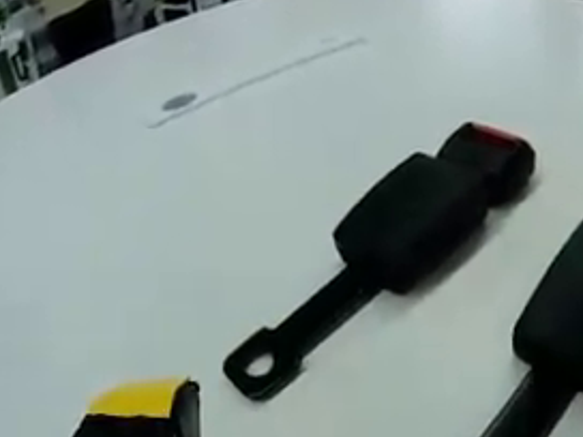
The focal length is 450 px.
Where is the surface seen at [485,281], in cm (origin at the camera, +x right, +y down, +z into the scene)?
(9.0, 3.2, 19.9)

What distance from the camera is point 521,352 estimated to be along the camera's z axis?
155 millimetres

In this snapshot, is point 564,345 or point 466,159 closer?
point 564,345

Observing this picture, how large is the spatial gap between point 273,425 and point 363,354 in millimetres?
50

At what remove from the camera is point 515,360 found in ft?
0.534

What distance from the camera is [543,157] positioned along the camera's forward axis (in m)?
0.261

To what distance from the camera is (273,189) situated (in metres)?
0.299

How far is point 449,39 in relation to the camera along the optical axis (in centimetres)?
47.7

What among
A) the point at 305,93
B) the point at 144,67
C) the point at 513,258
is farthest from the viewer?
the point at 144,67

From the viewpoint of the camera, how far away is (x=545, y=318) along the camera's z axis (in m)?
0.149

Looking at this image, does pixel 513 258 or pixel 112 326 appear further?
pixel 112 326

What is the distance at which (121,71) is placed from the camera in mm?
629

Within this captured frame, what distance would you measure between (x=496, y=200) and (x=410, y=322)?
94 millimetres

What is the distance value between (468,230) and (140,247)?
20.0 cm

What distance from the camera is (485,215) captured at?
0.743 feet

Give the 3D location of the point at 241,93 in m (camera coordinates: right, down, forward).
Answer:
(-0.055, -0.123, 0.447)

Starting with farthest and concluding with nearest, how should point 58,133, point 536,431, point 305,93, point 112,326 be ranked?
point 58,133
point 305,93
point 112,326
point 536,431

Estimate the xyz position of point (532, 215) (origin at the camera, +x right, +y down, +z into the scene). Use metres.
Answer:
(0.131, 0.000, 0.224)

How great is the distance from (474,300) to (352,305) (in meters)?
0.057

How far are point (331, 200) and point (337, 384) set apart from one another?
126mm

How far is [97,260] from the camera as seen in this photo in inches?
11.13

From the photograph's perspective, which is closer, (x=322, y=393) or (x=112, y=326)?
(x=322, y=393)

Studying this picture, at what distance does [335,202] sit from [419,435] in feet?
0.506
